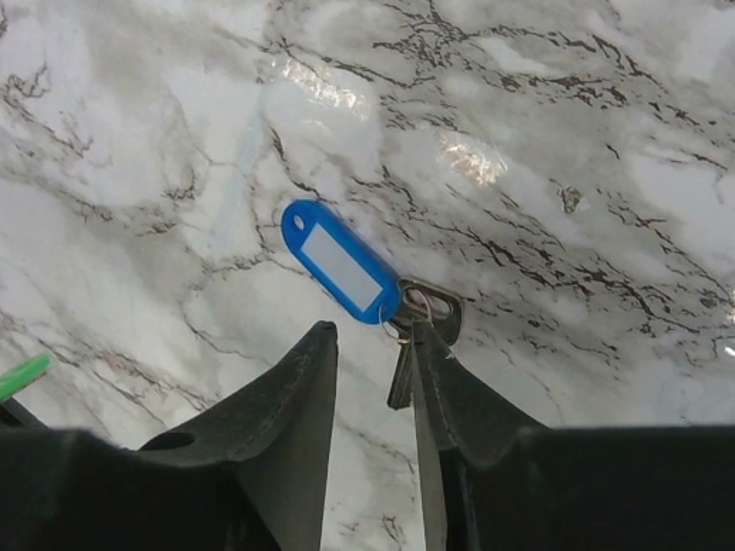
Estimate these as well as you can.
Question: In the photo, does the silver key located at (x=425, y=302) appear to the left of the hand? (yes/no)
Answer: no

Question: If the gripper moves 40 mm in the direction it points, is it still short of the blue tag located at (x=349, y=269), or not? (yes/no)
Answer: no

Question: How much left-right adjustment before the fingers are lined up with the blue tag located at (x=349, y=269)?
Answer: 8 mm left

